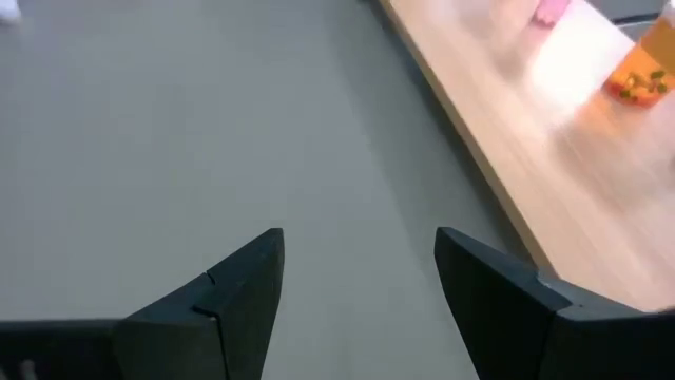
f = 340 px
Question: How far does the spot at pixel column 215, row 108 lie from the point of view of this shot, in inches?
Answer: That's 12.0 inches.

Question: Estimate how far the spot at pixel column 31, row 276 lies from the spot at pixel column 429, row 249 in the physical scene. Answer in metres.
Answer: My estimate is 0.267 metres.

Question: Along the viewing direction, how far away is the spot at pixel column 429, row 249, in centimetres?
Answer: Somewhere near 24.3 centimetres.

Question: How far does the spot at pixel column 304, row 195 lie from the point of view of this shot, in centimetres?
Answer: I'd say 26.2 centimetres.

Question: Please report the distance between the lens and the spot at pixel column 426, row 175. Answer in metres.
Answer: About 0.276 metres from the camera.

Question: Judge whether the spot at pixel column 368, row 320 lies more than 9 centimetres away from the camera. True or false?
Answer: True.

